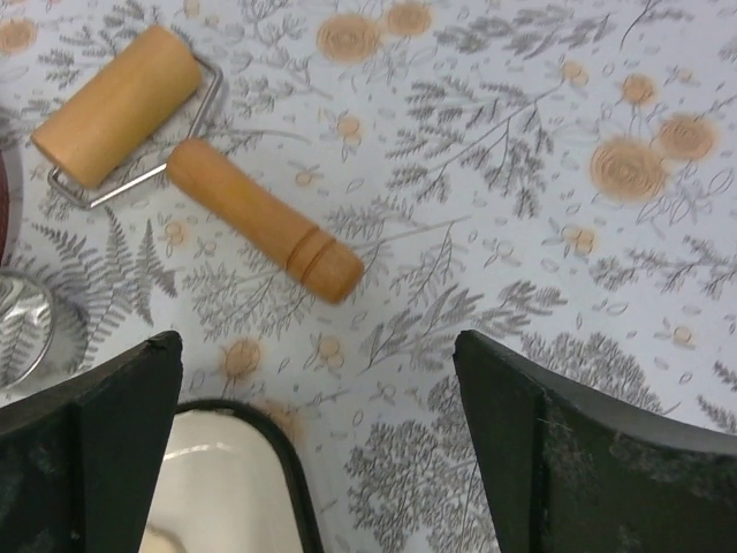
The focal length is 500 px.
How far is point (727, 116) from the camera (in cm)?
28.2
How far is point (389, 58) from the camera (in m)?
0.302
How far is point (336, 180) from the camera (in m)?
0.277
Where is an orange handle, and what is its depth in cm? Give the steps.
Position in the image: (289, 239)
Edges: (175, 149), (352, 287)
Size in pixels = √((352 - 175)² + (287 - 149)²) = 224 px
True size ≈ 11.2 cm
Depth = focal length × true size / size in pixels = 500 × 11.2 / 224 = 25.0 cm
